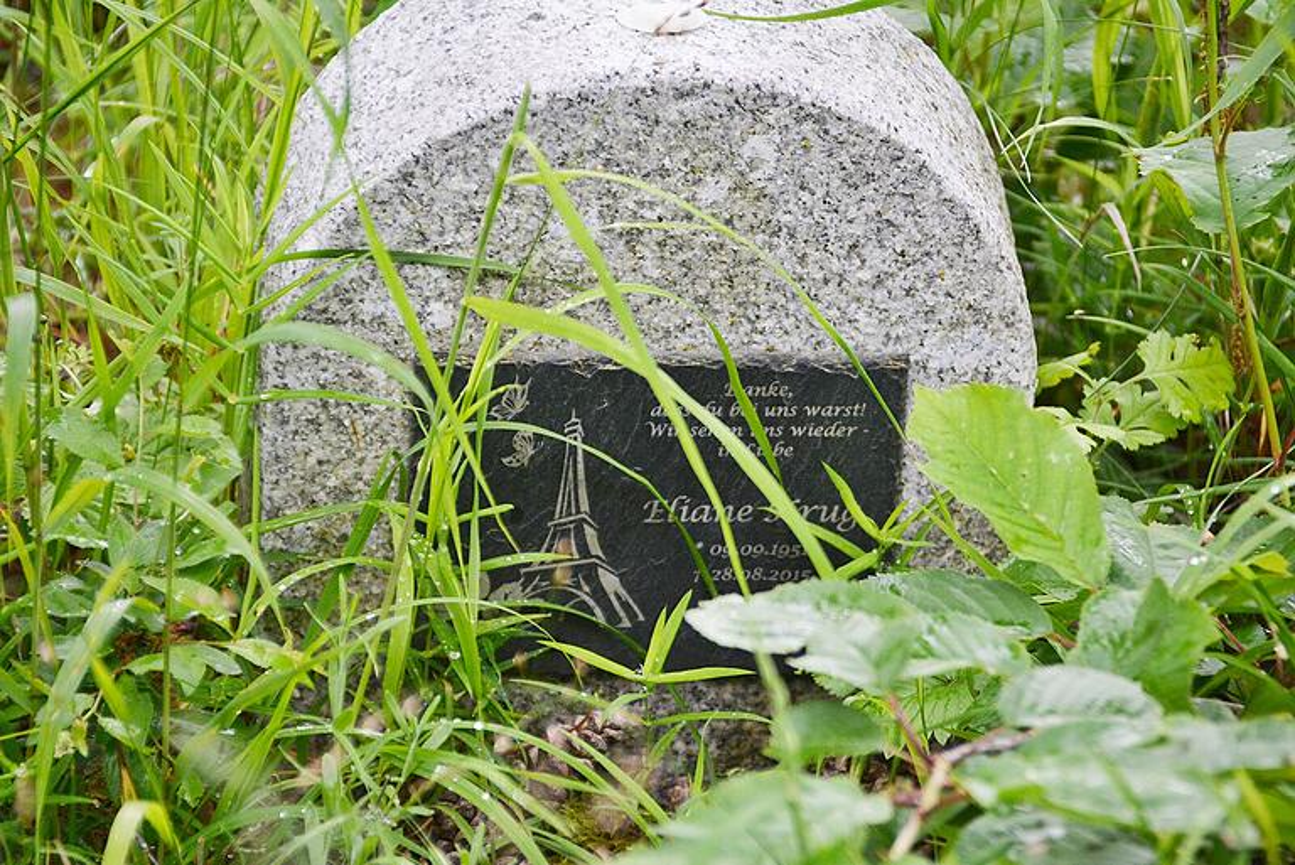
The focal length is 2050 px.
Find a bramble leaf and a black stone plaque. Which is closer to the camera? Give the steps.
Bramble leaf: pixel (1015, 476), depth ~ 79.5 cm
Black stone plaque: pixel (644, 521), depth ~ 102.9 cm
Depths: 79.5 < 102.9
Answer: bramble leaf
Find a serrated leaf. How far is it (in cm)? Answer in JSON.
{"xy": [1100, 779], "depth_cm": 63.8}
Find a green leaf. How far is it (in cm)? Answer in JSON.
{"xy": [857, 634], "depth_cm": 68.4}
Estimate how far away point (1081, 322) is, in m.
1.301
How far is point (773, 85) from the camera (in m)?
0.970
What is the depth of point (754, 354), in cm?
101.2
